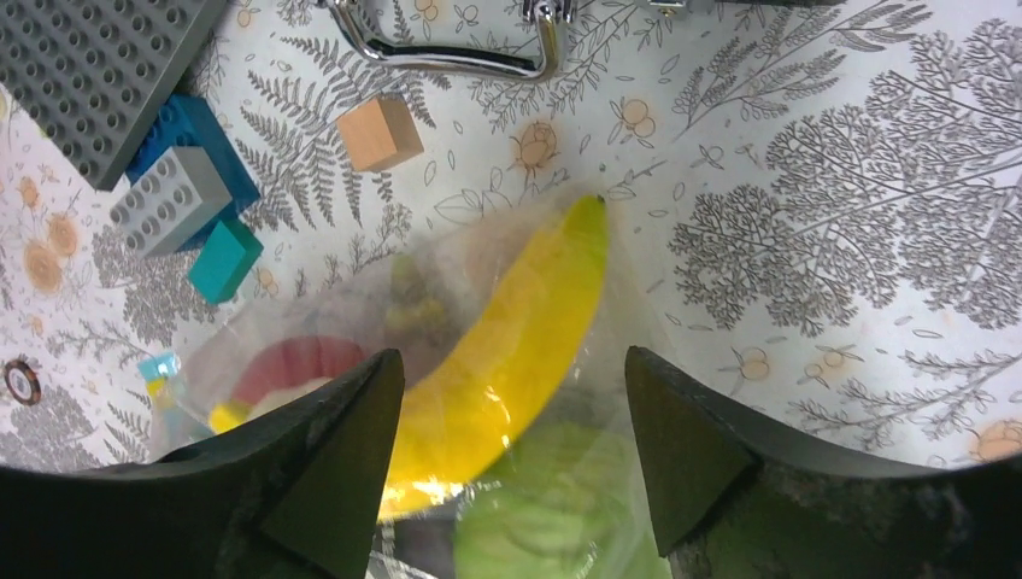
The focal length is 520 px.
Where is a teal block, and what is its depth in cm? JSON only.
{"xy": [231, 250], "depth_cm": 29.3}
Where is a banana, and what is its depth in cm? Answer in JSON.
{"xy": [474, 404], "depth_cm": 17.9}
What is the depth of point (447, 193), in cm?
25.3
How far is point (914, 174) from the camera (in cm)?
18.8
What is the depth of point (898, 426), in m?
0.210
